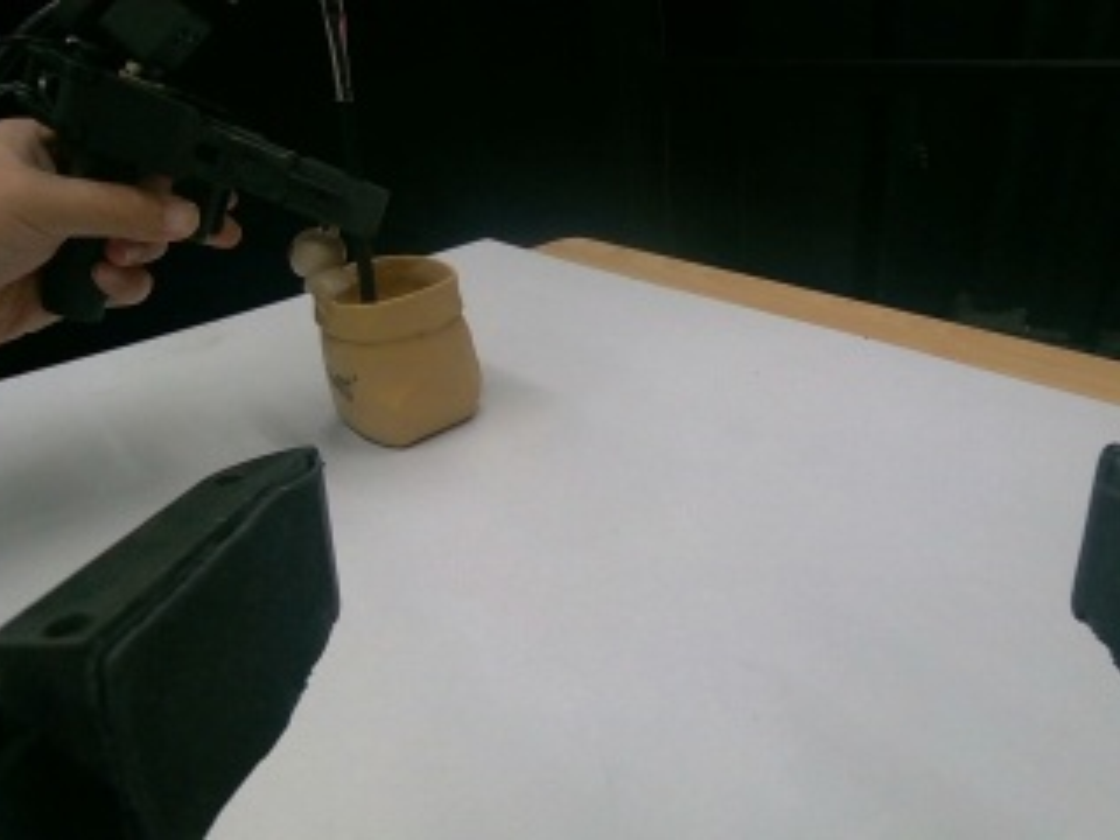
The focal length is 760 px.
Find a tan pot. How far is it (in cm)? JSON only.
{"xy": [400, 341], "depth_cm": 35.8}
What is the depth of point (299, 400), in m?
0.438
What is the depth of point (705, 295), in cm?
59.1
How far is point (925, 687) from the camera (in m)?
0.232
